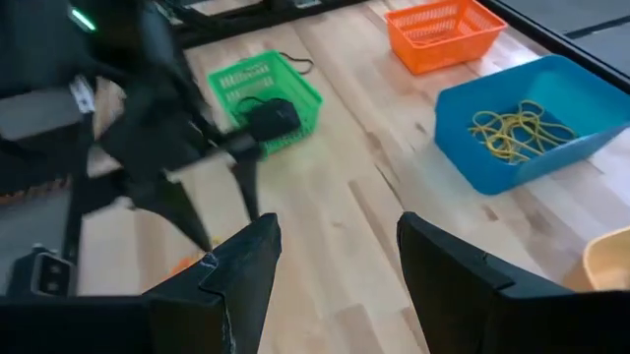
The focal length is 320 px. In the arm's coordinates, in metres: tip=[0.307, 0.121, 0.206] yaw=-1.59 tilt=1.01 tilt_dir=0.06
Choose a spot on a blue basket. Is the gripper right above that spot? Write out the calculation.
Blue basket: at (585, 103)
Where the gripper would land: (358, 344)
Offset right in the picture ≈ 0.296 m
Offset up in the picture ≈ 0.251 m
Picture right, in the arm's axes = (cos(yaw), sin(yaw)) = (cos(-1.59), sin(-1.59)) = (-0.019, -1.000)
Picture up, in the arm's axes = (-sin(yaw), cos(yaw)) = (1.000, -0.019)
Move = offset right × picture right + offset up × picture up = 0.296 × (-0.019, -1.000) + 0.251 × (1.000, -0.019) = (0.245, -0.301) m
Target = tip + move = (0.307, 0.121) + (0.245, -0.301) = (0.552, -0.180) m
Distance to move = √(0.245² + (-0.301)²) = 0.388 m
Lined up (within 0.02 m)? 0.388 ≥ 0.02, so no
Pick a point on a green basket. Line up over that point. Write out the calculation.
Green basket: at (263, 78)
Where the gripper would land: (358, 344)
Offset right in the picture ≈ -0.114 m
Offset up in the picture ≈ 0.370 m
Picture right, in the arm's axes = (cos(yaw), sin(yaw)) = (cos(-1.59), sin(-1.59)) = (-0.019, -1.000)
Picture up, in the arm's axes = (-sin(yaw), cos(yaw)) = (1.000, -0.019)
Move = offset right × picture right + offset up × picture up = -0.114 × (-0.019, -1.000) + 0.370 × (1.000, -0.019) = (0.372, 0.107) m
Target = tip + move = (0.307, 0.121) + (0.372, 0.107) = (0.679, 0.228) m
Distance to move = √(0.372² + 0.107²) = 0.387 m
Lined up already (within 0.02 m)? 0.387 ≥ 0.02, so no
